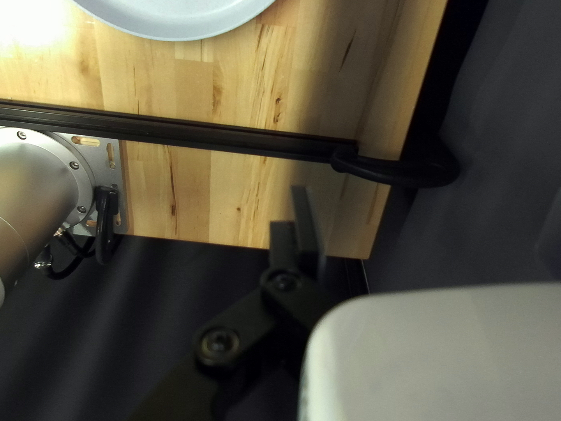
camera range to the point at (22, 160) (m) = 0.373
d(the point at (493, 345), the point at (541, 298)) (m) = 0.017
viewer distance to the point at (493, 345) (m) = 0.069
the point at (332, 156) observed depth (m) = 0.391
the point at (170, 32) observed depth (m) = 0.340
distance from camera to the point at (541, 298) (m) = 0.079
